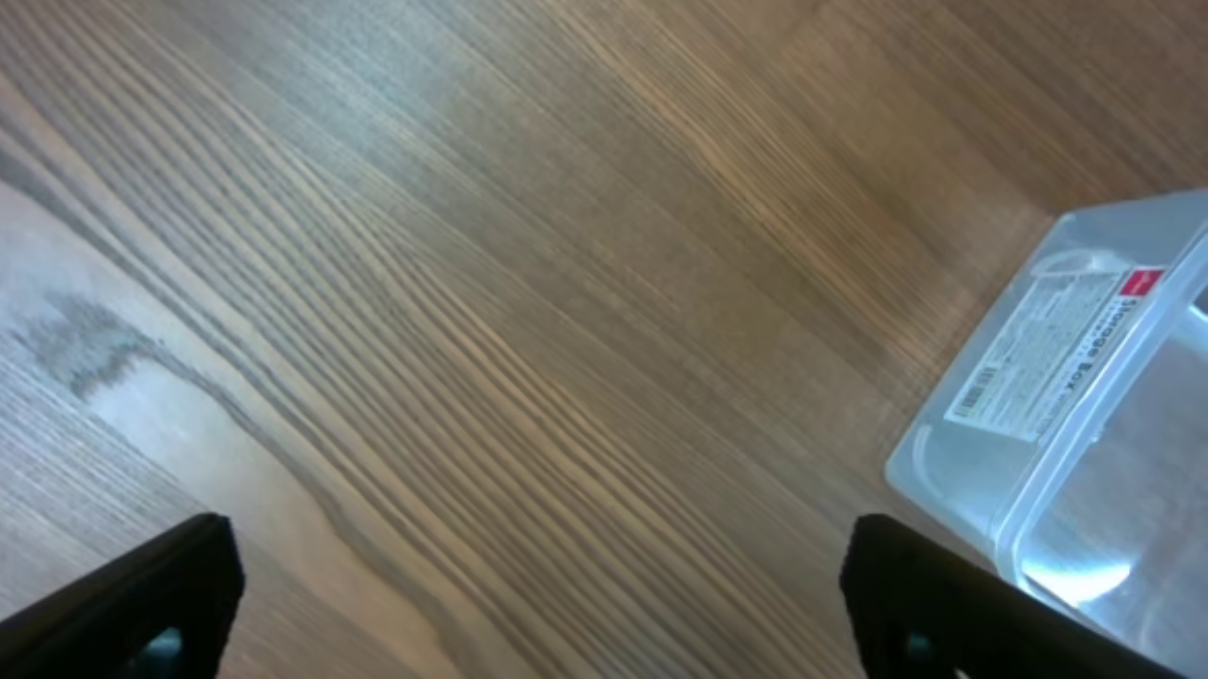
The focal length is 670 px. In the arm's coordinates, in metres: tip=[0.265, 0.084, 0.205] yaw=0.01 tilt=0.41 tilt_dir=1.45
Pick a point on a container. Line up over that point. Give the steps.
Container: at (1050, 459)
Going straight down, the gripper lands at: (517, 359)
Offset right in the image ≈ 0.180 m
Offset up in the image ≈ -0.021 m
Image right, in the arm's axes = (cos(yaw), sin(yaw)) = (cos(0.01), sin(0.01)) = (1.000, 0.010)
Image up, in the arm's axes = (-sin(yaw), cos(yaw)) = (-0.010, 1.000)
Move = offset right * image right + offset up * image up = 0.180 * (1.000, 0.010) + (-0.021) * (-0.010, 1.000) = (0.180, -0.019) m
Target = tip + move = (0.265, 0.084) + (0.180, -0.019) = (0.445, 0.065) m
Distance to move = sqrt(0.180^2 + (-0.019)^2) = 0.181 m
Already lined up (within 0.02 m)? 0.181 >= 0.02, so no
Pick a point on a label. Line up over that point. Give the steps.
Label: at (1031, 376)
Going straight down, the gripper lands at: (517, 359)
Offset right in the image ≈ 0.206 m
Offset up in the image ≈ 0.001 m
Image right, in the arm's axes = (cos(yaw), sin(yaw)) = (cos(0.01), sin(0.01)) = (1.000, 0.010)
Image up, in the arm's axes = (-sin(yaw), cos(yaw)) = (-0.010, 1.000)
Move = offset right * image right + offset up * image up = 0.206 * (1.000, 0.010) + 0.001 * (-0.010, 1.000) = (0.206, 0.003) m
Target = tip + move = (0.265, 0.084) + (0.206, 0.003) = (0.471, 0.087) m
Distance to move = sqrt(0.206^2 + 0.003^2) = 0.206 m
Already lined up (within 0.02 m)? 0.206 >= 0.02, so no
